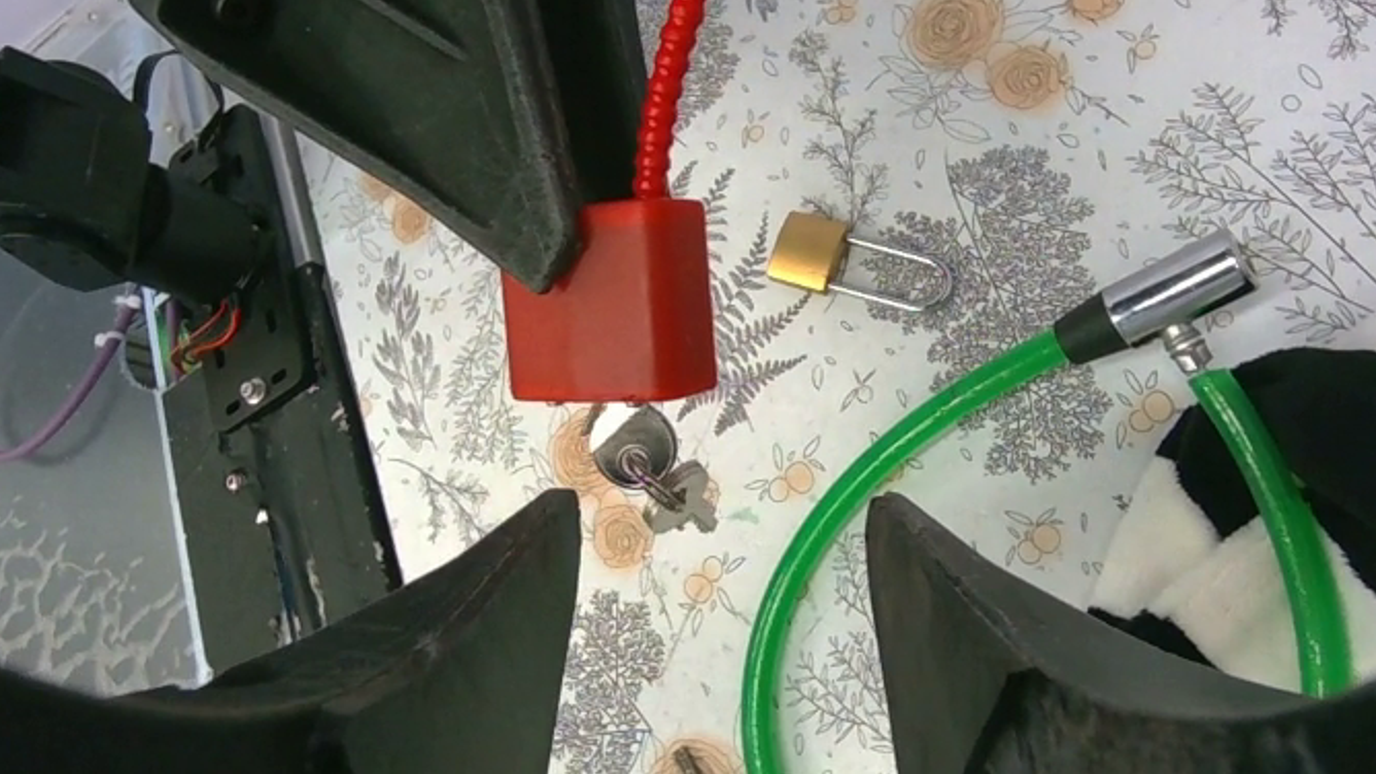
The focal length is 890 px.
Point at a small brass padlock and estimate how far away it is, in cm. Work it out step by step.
Position in the image: (806, 262)
Opposite edges: (778, 242), (950, 293)
Size in pixels = √((950 - 778)² + (293 - 242)²) = 179 px
Physical size ≈ 7.2 cm
Distance from the camera = focal length · physical size / size in pixels = 890 · 7.2 / 179 = 35.8 cm
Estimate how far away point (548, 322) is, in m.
0.14
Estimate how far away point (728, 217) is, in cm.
39.2
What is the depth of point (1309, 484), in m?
0.25
